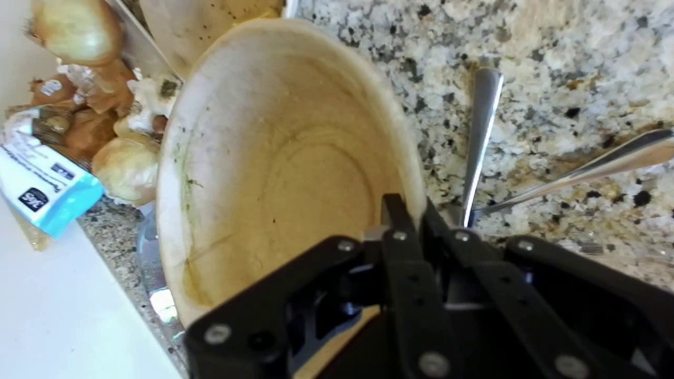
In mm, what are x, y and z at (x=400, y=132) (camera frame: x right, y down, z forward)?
(24, -23, 155)

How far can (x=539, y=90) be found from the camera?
0.265 metres

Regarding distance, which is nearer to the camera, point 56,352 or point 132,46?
point 132,46

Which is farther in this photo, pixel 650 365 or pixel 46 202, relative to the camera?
pixel 46 202

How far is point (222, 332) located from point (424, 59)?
0.895 feet

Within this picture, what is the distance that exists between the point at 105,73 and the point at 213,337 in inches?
21.17

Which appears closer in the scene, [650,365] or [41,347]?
[650,365]

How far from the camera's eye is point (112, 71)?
49.5cm

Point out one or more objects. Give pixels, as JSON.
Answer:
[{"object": "held bowl", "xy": [316, 179]}]

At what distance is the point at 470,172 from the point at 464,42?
0.099m

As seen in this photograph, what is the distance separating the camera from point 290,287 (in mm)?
100

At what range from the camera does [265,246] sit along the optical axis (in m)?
0.262

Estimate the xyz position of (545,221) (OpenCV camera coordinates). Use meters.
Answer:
(0.155, 0.024, 0.291)

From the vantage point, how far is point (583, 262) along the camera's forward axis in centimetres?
11.2

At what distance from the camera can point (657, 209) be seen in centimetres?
24.9

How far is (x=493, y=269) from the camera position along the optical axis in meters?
0.102

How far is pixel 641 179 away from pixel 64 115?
25.42 inches

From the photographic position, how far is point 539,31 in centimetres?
25.4
